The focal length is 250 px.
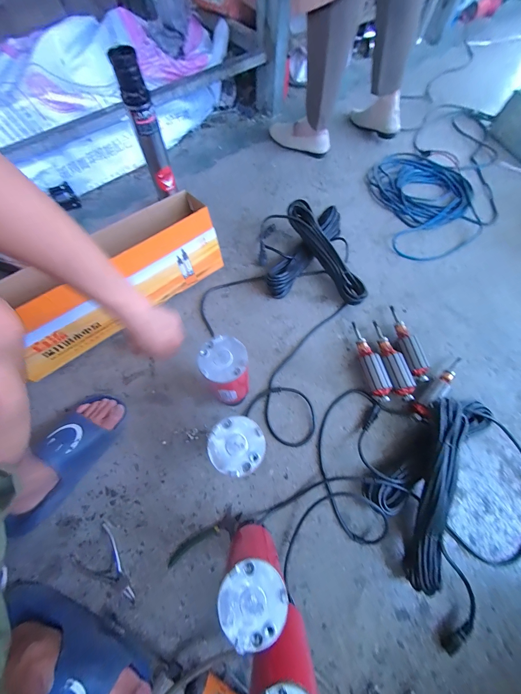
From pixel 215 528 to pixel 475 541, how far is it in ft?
1.72

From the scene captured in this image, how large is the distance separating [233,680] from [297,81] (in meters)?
1.92

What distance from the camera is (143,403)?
596 mm

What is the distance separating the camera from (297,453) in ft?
1.84

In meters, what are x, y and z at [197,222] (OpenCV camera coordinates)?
(-0.146, -0.288, 0.591)

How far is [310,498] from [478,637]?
348mm

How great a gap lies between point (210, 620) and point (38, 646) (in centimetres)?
25.6

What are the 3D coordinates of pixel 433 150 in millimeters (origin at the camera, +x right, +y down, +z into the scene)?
(680, -773, 1002)

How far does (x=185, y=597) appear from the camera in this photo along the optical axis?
0.46m

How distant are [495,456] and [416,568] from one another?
32.1 centimetres

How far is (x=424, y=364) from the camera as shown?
1.957ft

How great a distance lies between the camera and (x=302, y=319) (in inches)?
27.28

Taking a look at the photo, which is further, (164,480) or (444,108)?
(444,108)

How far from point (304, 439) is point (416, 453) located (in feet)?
0.80

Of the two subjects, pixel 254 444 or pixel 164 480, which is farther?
pixel 164 480

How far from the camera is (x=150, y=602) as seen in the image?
459 millimetres

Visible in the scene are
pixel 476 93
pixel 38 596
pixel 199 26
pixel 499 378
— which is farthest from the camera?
pixel 476 93

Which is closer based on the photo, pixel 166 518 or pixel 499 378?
pixel 166 518

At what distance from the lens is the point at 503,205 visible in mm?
906

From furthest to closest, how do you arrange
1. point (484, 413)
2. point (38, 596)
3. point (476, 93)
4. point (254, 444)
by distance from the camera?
1. point (476, 93)
2. point (484, 413)
3. point (38, 596)
4. point (254, 444)

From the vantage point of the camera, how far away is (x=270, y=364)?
0.63 m

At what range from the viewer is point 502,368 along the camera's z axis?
0.66 meters

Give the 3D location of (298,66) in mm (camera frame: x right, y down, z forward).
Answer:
(168, -1225, 1114)
